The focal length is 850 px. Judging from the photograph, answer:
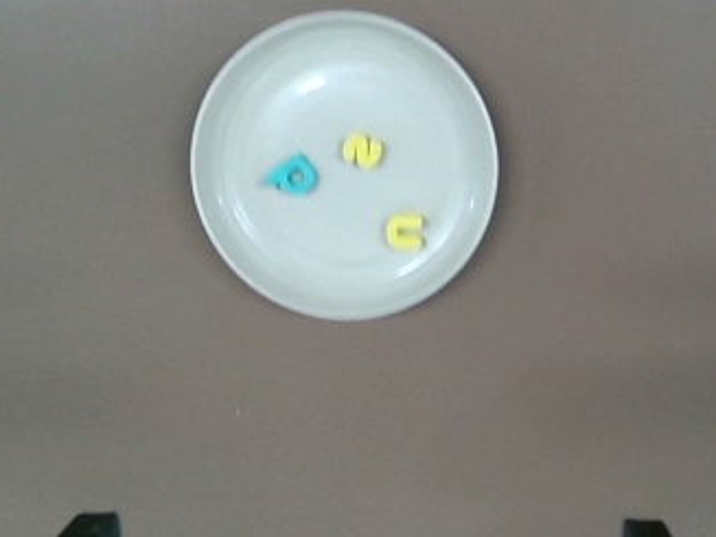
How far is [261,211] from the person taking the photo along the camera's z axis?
1.910 ft

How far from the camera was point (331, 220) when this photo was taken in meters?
0.580

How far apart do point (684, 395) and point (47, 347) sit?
0.455 metres

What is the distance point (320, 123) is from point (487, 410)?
0.233 m

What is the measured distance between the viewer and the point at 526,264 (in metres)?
0.576

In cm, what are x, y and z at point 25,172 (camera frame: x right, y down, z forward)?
(-22.7, -6.7, 59.8)

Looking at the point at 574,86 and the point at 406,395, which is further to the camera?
the point at 406,395

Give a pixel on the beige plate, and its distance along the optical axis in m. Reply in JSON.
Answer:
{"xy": [344, 165], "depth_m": 0.570}

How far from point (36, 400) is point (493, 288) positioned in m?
0.341

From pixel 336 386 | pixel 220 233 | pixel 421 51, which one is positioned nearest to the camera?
pixel 421 51

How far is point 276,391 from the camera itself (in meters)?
0.619

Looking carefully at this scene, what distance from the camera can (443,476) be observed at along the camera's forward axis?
62.1cm

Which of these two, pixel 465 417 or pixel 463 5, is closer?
pixel 463 5

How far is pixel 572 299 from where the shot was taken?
0.579m

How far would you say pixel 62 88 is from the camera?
0.581 meters

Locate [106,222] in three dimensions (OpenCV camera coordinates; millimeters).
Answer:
(-173, -32, 602)

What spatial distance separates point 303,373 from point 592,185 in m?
0.242

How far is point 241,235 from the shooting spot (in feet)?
1.912
